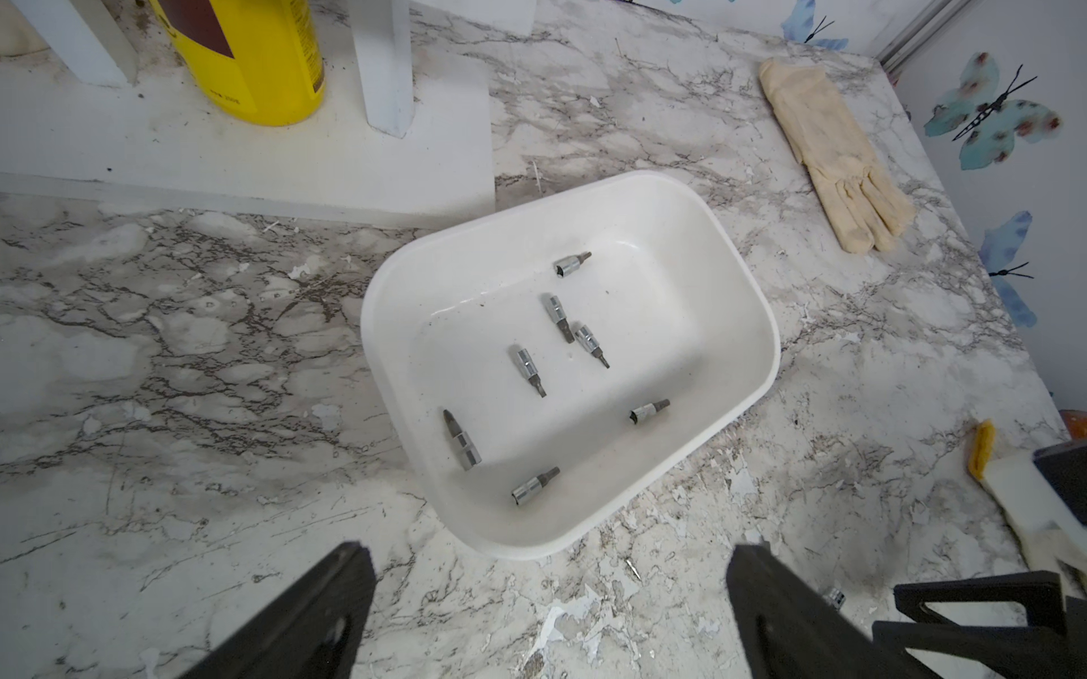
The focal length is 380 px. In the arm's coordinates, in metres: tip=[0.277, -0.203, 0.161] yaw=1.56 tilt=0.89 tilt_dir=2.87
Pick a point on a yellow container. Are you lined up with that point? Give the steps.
Yellow container: at (247, 43)
Spot straight below the gripper: (471, 530)
Error right in the picture: about -0.142 m
Error up in the picture: about 0.222 m
Picture right, in the arm's axes = (cos(yaw), sin(yaw)) = (cos(1.56), sin(1.56)) = (0.011, 1.000)
Picture up, in the arm's axes = (-sin(yaw), cos(yaw)) = (-1.000, 0.011)
Move = error right * picture right + error up * picture up = -0.142 * (0.011, 1.000) + 0.222 * (-1.000, 0.011) = (-0.224, -0.140) m
Target = tip + move = (0.277, -0.203) + (-0.224, -0.140) = (0.053, -0.343) m
Length of the move = sqrt((-0.224)^2 + (-0.140)^2) = 0.264 m
Lined up (within 0.02 m)? 0.264 >= 0.02, so no
